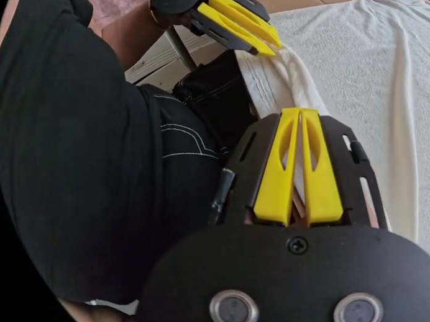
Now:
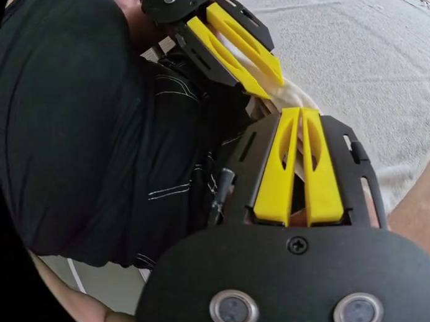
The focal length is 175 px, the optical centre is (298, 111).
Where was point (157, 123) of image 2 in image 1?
[171, 203]
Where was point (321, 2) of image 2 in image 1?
[376, 43]
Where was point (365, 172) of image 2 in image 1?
on the gripper
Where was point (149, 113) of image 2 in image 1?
[161, 190]
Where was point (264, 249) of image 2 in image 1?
on the gripper
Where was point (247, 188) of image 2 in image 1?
on the gripper
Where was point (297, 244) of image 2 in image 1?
on the gripper
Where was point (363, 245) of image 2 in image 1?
on the gripper
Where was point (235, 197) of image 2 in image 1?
on the gripper
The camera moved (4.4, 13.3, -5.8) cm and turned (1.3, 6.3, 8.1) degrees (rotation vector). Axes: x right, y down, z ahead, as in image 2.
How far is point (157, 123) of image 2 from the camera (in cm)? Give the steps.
Same point in image 1: (171, 203)
Lens distortion: too large to triangulate
Depth by eye ≈ 21.4 cm
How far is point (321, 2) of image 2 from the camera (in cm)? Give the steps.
Same point in image 1: (376, 43)
Lens distortion: too large to triangulate
Depth by eye ≈ 40.3 cm
